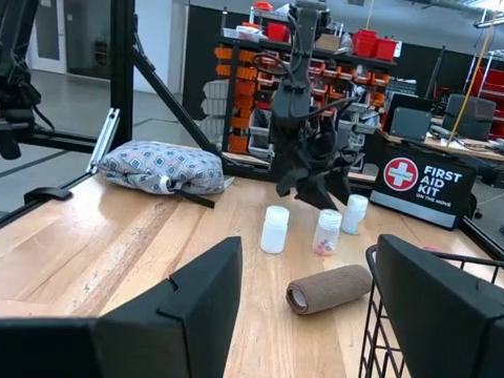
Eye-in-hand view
> Give me the side offset to the small white bottle located at (275, 229), measured from the fingertips. Use a full sentence.
Lining my fingers up with the small white bottle located at (275, 229) takes a sideways move of 11 millimeters left.
> How much further along its pointing direction must the tool tip go to reach the level of the small white bottle located at (275, 229)? Use a full sentence.
For the fingertips to be even with the small white bottle located at (275, 229), the arm must advance 319 millimeters.
